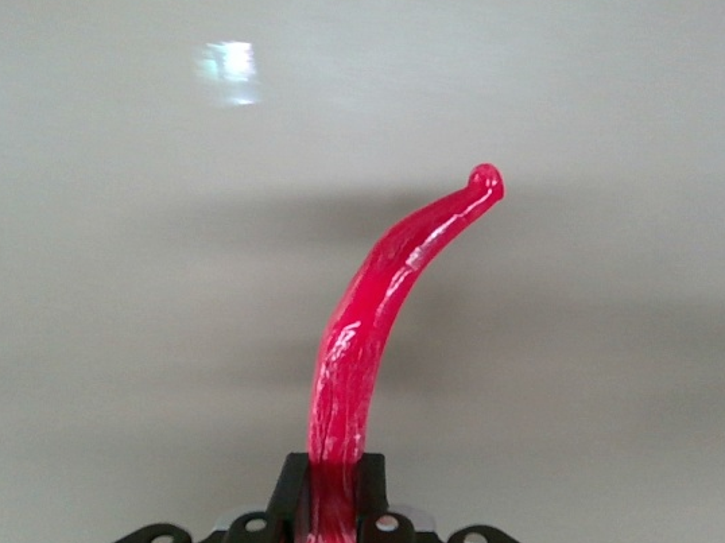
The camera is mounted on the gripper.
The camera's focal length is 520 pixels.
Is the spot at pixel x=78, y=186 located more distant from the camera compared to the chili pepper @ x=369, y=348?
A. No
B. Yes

B.

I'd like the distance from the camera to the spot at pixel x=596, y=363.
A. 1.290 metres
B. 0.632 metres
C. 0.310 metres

C.

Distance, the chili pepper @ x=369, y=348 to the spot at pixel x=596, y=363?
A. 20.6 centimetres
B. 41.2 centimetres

A.

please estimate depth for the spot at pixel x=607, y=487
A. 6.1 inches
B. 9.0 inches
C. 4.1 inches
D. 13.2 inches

D.

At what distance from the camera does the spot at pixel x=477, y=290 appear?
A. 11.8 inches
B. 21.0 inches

A.

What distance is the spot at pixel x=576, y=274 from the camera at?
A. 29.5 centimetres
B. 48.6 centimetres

A.

